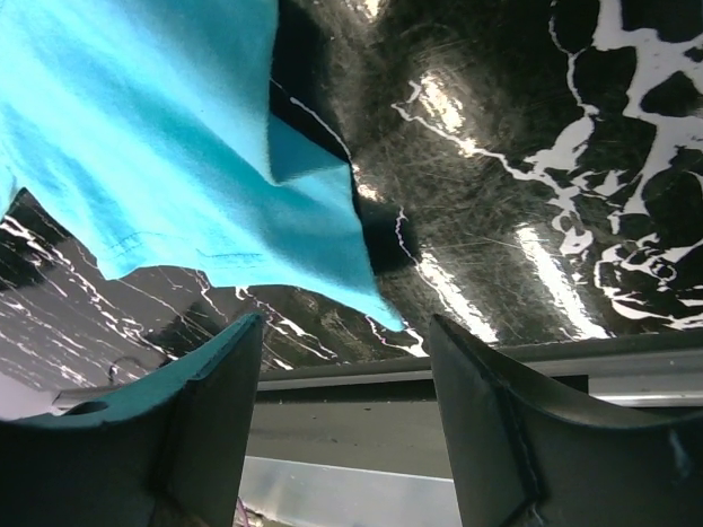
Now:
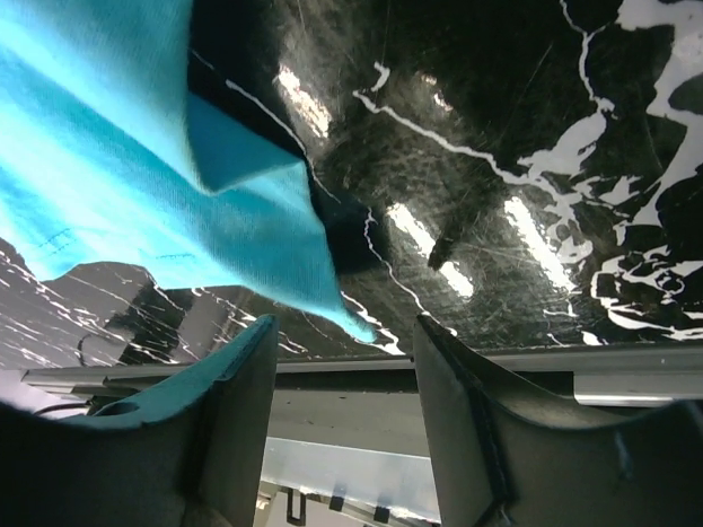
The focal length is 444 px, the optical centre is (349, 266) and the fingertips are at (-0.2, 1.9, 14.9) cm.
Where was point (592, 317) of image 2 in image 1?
[598, 308]
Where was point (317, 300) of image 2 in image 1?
[353, 286]
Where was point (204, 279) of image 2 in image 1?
[251, 277]
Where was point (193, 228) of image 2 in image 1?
[253, 221]
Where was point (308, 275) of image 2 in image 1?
[347, 265]
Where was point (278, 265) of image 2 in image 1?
[321, 256]
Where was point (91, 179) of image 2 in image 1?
[168, 184]
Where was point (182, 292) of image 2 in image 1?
[228, 294]
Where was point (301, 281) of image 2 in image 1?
[341, 270]
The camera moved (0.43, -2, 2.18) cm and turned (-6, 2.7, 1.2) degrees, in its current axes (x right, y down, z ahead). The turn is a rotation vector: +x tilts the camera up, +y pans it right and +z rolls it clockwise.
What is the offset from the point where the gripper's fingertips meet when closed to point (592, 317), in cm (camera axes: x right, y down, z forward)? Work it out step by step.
Same point in image 1: (598, 308)
Lens distortion: small
With the camera's turn undone = (598, 308) rotated by (6, -2.7, -1.2) degrees = (571, 256)
Parallax in y = 256 - 317 = -61 px
Pixels from centre = 256 - 266 = -10 px
Depth = (focal length * move down - pixels from centre * move ahead) / parallax = (444 * (-2) - (-10) * 2.18) / (-61) = (-888 - (-21.8)) / (-61) = -866.2 / (-61) = 14.2 cm
Right of the camera = (x - centre x) * depth / focal length = (592 - 349) * 14.2 / 444 = 7.8 cm
Down from the camera = (y - centre y) * depth / focal length = (317 - 266) * 14.2 / 444 = 1.6 cm
Offset = (right, down, depth) - fingertips = (7.8, 1.6, 14.2) - (-0.2, 1.9, 14.9) = (8.0, -0.3, -0.7) cm
Between the fingers? no
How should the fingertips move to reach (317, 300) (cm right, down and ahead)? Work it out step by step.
Same point in image 1: (353, 286)
Lens distortion: small
With the camera's turn undone = (353, 286) rotated by (6, -2.7, -1.2) degrees = (332, 240)
Parallax in y = 240 - 300 = -60 px
Pixels from centre = 240 - 266 = -26 px
Depth = (focal length * move down - pixels from centre * move ahead) / parallax = (444 * (-2) - (-26) * 2.18) / (-60) = (-888 - (-56.68)) / (-60) = -831.32 / (-60) = 13.9 cm
Right of the camera = (x - centre x) * depth / focal length = (317 - 349) * 13.9 / 444 = -1.0 cm
Down from the camera = (y - centre y) * depth / focal length = (300 - 266) * 13.9 / 444 = 1.1 cm
Offset = (right, down, depth) - fingertips = (-1.0, 1.1, 13.9) - (-0.2, 1.9, 14.9) = (-0.8, -0.8, -1.0) cm
Between the fingers? maybe
